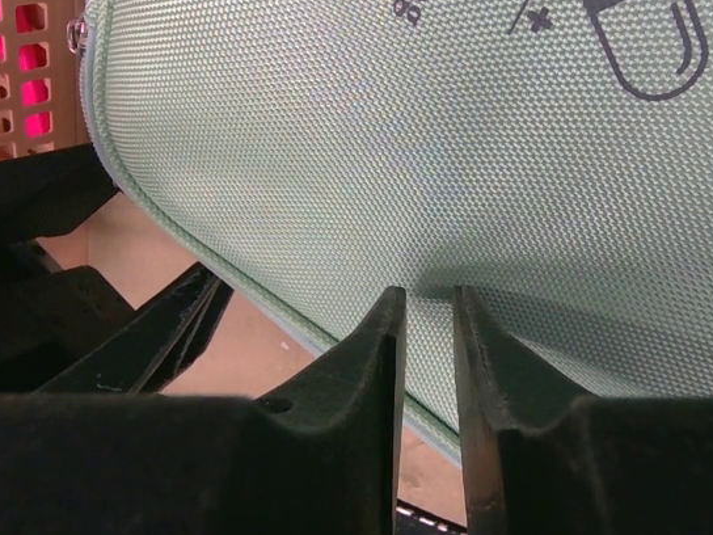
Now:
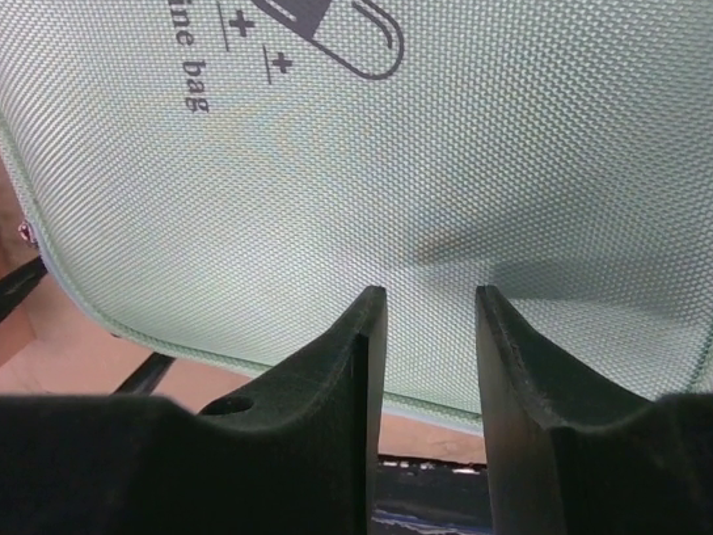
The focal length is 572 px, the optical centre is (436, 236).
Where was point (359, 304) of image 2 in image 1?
on the gripper
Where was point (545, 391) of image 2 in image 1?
on the gripper
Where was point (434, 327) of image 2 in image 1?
hidden
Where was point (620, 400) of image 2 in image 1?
on the gripper
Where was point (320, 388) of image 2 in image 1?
on the gripper
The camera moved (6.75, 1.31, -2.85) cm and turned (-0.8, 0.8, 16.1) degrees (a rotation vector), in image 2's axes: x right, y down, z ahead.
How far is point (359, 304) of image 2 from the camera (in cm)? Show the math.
In image 1: it moves with the camera, so can't triangulate
Depth by eye ≈ 12.6 cm
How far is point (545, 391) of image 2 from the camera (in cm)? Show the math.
In image 1: it moves with the camera, so can't triangulate
Depth by eye ≈ 7.9 cm
